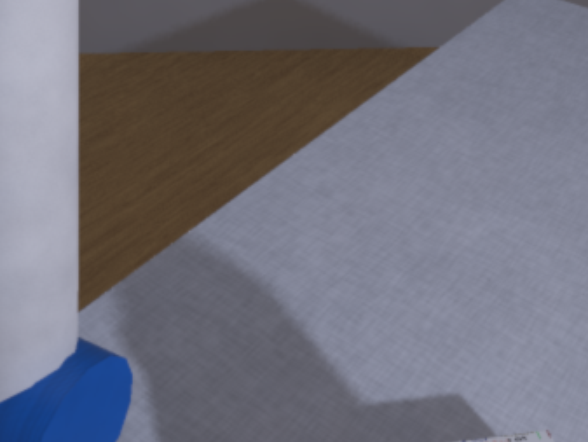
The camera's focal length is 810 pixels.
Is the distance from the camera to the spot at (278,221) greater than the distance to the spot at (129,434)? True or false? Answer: true
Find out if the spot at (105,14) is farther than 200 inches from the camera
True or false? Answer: false
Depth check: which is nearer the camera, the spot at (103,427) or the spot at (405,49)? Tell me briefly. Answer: The spot at (103,427) is the nearer one.
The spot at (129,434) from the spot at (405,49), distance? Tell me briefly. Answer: I get 93.6 inches.
